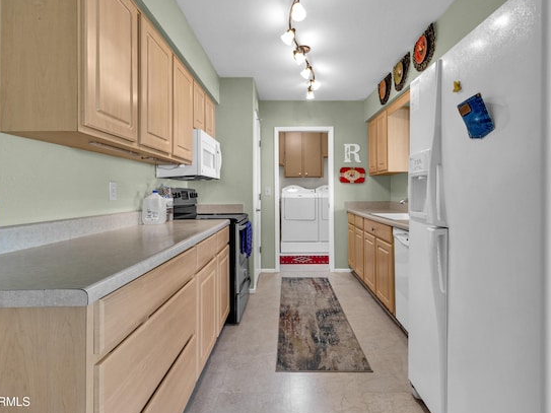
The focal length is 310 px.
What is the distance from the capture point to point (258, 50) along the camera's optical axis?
9.60ft

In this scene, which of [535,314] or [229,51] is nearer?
[535,314]

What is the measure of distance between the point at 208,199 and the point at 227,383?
2108mm

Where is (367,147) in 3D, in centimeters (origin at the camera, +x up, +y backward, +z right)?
(84, -442, 133)

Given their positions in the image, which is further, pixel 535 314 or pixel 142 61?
pixel 142 61

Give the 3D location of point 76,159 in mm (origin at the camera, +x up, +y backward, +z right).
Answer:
(236, -1598, -1004)

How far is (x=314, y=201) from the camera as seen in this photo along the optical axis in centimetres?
607

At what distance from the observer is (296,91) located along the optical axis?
4053 mm

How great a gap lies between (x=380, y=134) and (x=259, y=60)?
1764mm

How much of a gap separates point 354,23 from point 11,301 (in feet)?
8.95

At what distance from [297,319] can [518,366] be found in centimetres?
201

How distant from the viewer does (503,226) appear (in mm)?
972

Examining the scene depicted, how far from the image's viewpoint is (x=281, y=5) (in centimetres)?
223

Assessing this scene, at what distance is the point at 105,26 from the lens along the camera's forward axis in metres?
1.35

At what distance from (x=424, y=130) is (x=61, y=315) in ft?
5.15

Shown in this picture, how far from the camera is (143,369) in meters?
1.01

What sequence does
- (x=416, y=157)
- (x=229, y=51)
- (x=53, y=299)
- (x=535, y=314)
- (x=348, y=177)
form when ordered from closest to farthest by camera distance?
1. (x=53, y=299)
2. (x=535, y=314)
3. (x=416, y=157)
4. (x=229, y=51)
5. (x=348, y=177)

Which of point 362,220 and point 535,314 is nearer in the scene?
point 535,314

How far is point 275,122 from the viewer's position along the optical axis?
439 cm

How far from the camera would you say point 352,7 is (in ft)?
7.42

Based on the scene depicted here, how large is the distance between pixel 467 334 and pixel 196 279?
1266mm

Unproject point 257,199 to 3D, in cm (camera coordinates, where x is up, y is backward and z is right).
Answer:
(9, -382, -22)

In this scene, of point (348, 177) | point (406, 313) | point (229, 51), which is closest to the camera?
point (406, 313)
